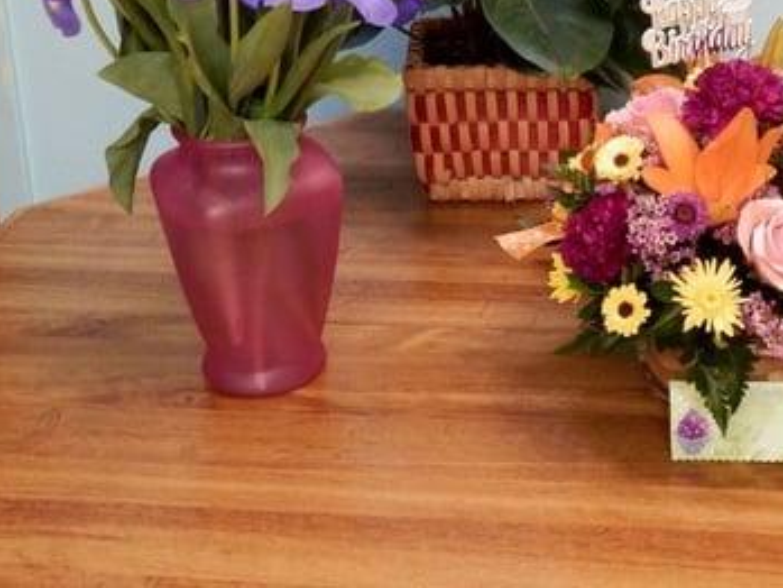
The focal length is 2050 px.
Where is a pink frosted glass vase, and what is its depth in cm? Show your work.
Location: (252, 259)
Endpoints: (227, 142), (281, 393)
Size in pixels = sqrt((281 - 227)^2 + (393 - 142)^2) = 257 px
Real size ≈ 20.0 cm
Depth = focal length * real size / size in pixels = 2050 * 20.0 / 257 = 159.5 cm
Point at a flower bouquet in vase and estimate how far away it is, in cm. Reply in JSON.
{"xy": [238, 57], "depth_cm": 152.0}
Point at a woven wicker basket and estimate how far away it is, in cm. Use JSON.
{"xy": [763, 371], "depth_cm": 152.2}
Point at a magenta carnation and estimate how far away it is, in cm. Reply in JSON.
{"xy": [734, 97], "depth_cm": 154.4}
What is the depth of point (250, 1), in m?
1.494
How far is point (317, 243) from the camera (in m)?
1.610
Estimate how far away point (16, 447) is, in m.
1.576
